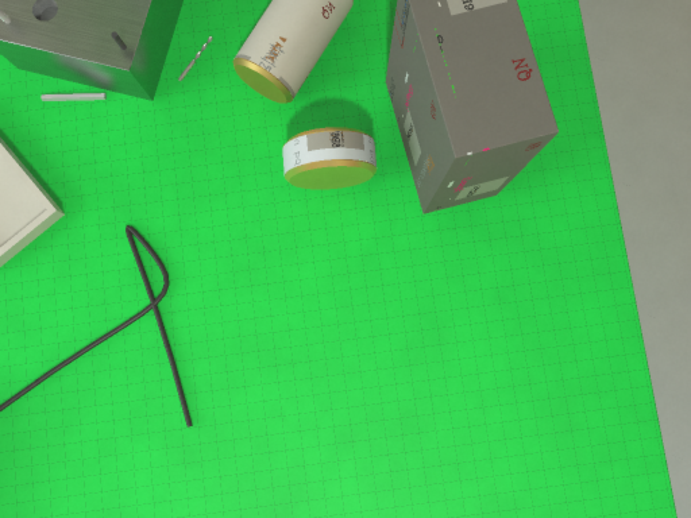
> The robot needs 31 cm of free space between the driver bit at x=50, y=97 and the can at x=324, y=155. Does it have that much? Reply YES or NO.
NO
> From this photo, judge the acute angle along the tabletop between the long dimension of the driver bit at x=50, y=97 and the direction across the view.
~1 degree
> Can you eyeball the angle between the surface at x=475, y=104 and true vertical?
~90 degrees
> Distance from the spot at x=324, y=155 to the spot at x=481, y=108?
~15 cm
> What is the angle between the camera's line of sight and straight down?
~8 degrees
